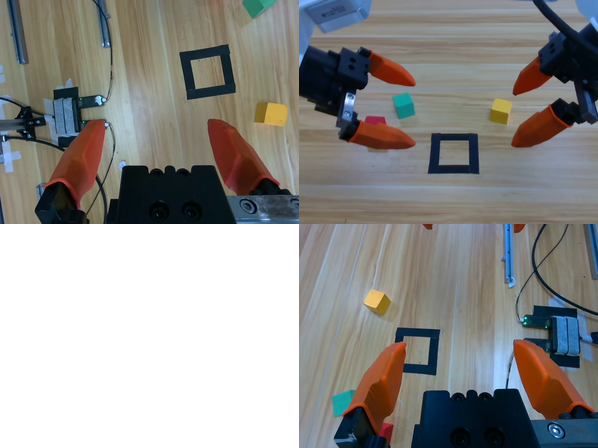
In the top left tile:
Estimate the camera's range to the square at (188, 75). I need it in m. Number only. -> 0.386
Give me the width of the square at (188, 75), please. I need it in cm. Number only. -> 10.1
